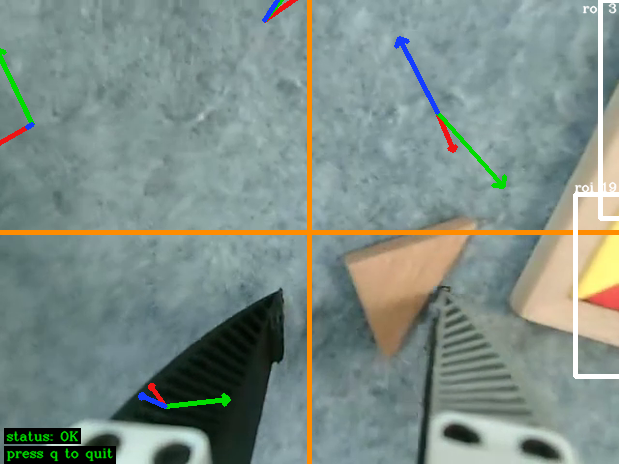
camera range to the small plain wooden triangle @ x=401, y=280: 113 mm
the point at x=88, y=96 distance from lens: 107 mm
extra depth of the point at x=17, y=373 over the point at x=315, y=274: 21 mm
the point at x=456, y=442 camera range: 72 mm
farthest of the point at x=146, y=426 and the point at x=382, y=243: the point at x=382, y=243
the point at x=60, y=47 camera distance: 103 mm
